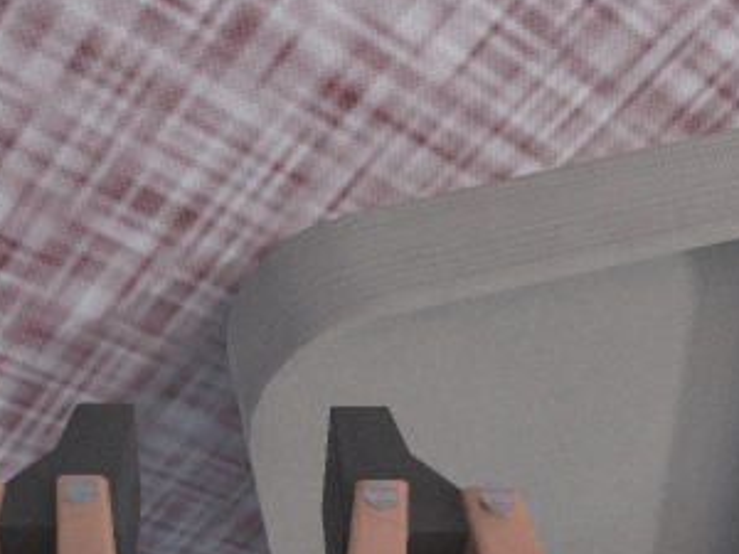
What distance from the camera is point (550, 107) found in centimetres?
17.8

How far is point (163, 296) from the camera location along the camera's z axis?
18.1 centimetres

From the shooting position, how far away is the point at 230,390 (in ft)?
0.66

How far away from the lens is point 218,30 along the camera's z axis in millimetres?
152

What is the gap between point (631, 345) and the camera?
21.8cm

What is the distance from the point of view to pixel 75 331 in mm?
180

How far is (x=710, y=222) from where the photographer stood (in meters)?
0.17

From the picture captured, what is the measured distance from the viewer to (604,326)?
0.695 feet
